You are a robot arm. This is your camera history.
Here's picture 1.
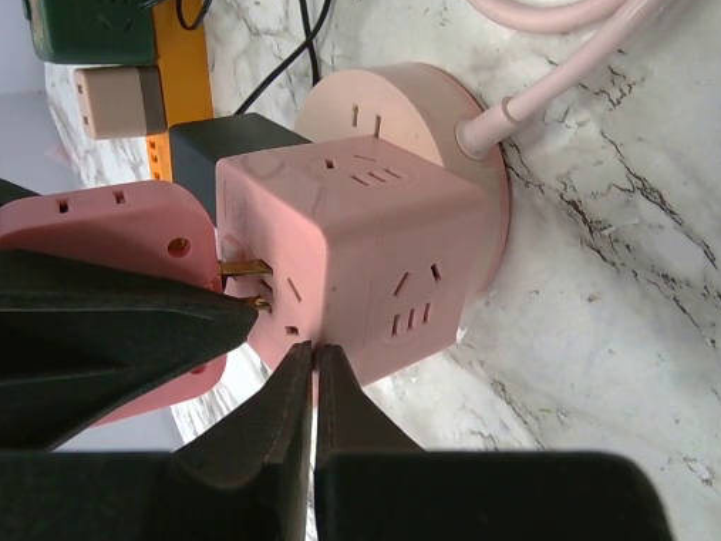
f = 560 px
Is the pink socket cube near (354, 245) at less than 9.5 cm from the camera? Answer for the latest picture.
No.
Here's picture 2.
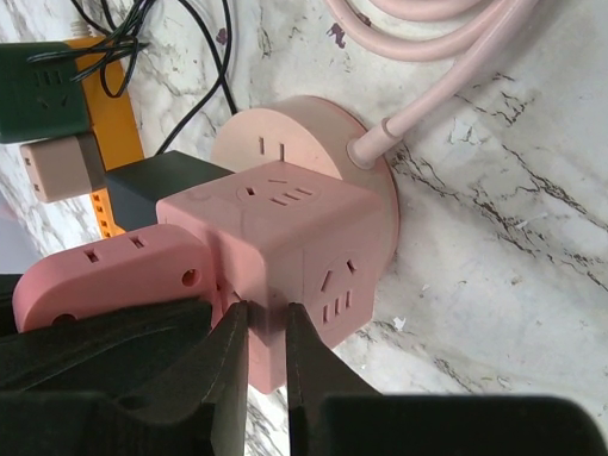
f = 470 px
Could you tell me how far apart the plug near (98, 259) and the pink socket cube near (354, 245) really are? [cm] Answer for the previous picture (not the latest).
6
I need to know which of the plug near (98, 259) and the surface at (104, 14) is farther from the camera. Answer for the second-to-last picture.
surface at (104, 14)
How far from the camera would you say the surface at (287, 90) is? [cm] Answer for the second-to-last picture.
29
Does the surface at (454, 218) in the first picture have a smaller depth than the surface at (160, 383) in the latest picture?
No.
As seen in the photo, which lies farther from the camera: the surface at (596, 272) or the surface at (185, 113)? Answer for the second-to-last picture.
surface at (185, 113)
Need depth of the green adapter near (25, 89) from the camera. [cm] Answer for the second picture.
28
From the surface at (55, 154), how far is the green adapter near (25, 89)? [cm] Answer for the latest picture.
4
